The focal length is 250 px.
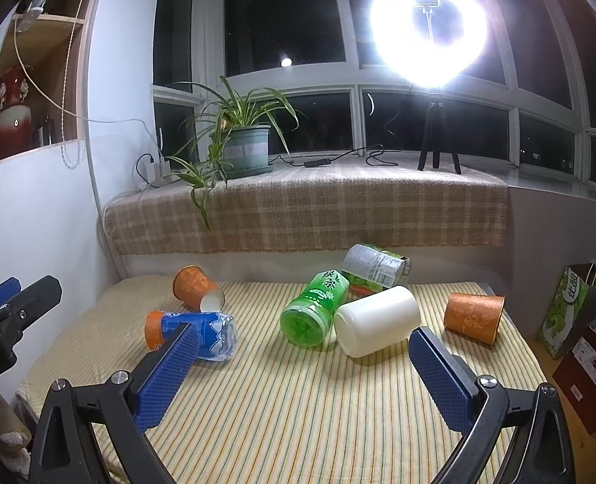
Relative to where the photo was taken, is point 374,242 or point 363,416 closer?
point 363,416

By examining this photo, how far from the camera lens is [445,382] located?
66 mm

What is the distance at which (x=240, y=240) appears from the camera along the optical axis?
1.594 ft

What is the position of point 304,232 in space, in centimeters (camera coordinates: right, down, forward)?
(1.2, -1.7, 45.9)

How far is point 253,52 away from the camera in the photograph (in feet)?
3.082

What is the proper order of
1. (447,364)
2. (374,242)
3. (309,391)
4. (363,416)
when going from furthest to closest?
1. (374,242)
2. (309,391)
3. (363,416)
4. (447,364)

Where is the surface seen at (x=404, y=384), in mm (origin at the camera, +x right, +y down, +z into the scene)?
(124, 166, 244)

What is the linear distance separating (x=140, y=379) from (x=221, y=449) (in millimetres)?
207

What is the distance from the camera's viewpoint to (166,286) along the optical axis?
0.503 metres

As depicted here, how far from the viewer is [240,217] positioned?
18.41 inches

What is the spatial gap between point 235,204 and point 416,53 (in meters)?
0.518

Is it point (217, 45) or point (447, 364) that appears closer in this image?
point (447, 364)

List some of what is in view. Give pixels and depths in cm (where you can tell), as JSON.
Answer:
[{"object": "blue-and-orange cup", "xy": [210, 336], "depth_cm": 28.3}, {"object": "white cup", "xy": [377, 320], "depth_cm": 27.9}, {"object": "green bag", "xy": [563, 306]}, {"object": "orange paper cup", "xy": [198, 287], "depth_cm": 39.4}, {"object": "green-labelled cup", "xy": [376, 268], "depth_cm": 37.6}, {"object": "green cup", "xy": [314, 308], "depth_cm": 32.0}]

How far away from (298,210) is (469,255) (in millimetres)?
355

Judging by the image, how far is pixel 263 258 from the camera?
49.5 cm

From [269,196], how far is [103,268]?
49.8 centimetres

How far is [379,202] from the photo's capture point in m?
0.420

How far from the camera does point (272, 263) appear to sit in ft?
1.627
